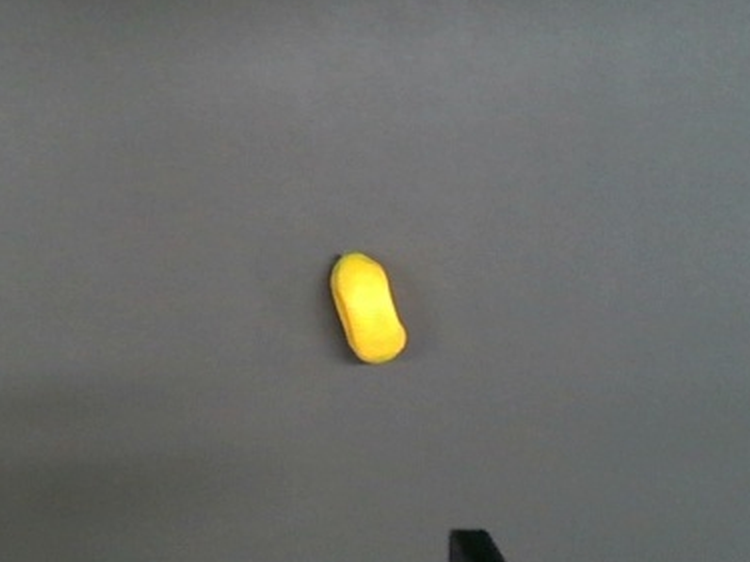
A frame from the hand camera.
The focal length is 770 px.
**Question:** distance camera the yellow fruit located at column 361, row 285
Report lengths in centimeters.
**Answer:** I'd estimate 55.9 centimeters.

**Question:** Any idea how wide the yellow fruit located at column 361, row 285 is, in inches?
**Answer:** Around 1.5 inches across.

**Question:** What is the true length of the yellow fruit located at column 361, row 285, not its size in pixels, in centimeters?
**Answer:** Maybe 8.5 centimeters.

